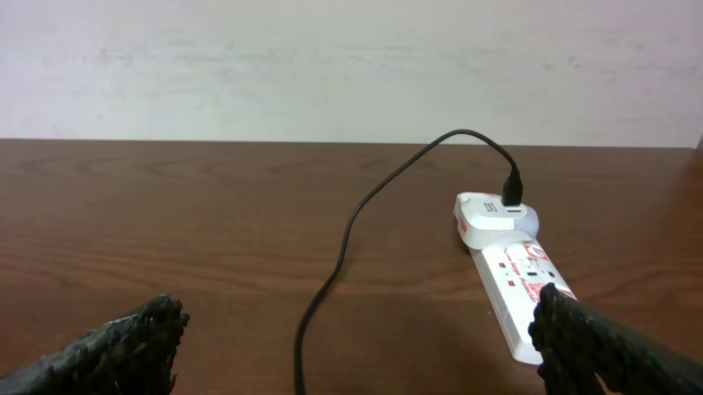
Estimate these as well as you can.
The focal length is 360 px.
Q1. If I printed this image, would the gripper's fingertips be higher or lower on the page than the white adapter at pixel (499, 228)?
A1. lower

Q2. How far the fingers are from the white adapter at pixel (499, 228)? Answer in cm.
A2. 25.5

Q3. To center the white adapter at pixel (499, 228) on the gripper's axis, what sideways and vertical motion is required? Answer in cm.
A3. 13.1 right; 8.5 down

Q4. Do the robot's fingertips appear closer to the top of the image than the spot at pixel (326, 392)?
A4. yes

